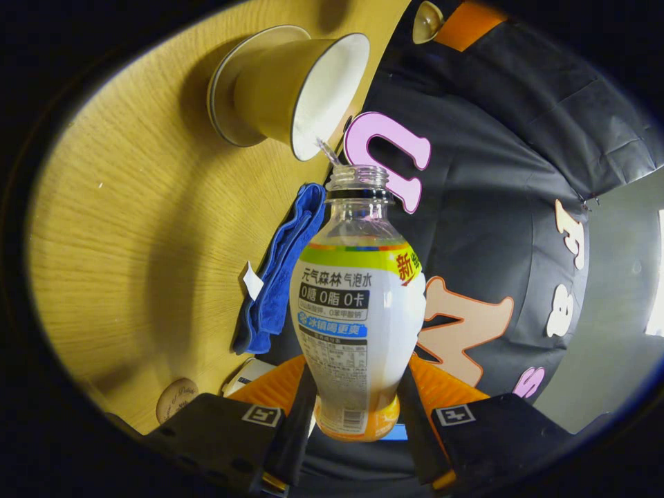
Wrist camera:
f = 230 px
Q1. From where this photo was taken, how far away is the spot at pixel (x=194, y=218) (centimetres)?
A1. 15.0 centimetres

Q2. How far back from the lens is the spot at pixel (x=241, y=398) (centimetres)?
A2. 7.6 centimetres

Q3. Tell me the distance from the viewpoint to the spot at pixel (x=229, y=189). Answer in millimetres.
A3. 184 millimetres

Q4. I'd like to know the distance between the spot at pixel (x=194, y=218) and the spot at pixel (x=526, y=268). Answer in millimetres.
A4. 917 millimetres

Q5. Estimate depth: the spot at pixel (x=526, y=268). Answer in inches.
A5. 22.7 inches

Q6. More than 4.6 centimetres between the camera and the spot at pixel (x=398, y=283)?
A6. yes

